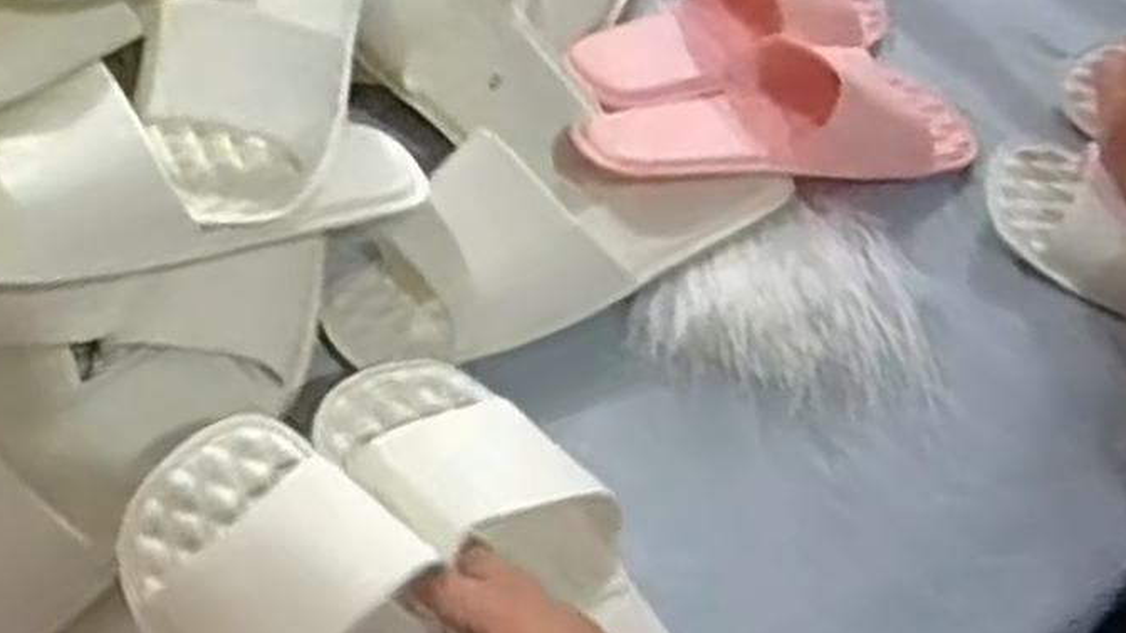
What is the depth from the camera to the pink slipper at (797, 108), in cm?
76.8
